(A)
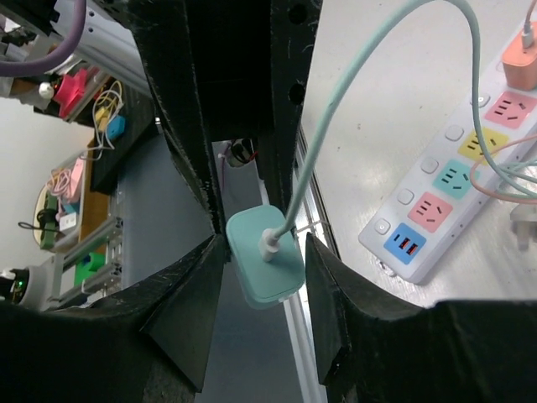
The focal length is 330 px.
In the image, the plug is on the right.
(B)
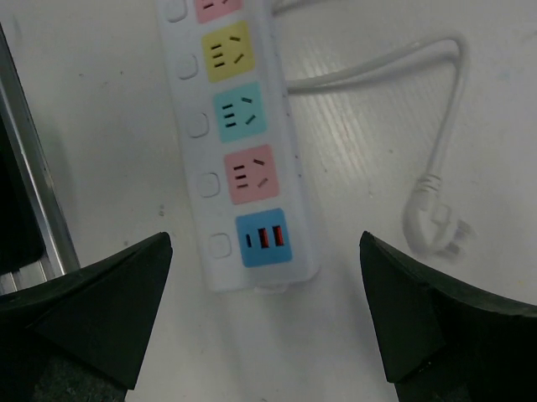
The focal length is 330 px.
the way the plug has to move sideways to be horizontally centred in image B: left.
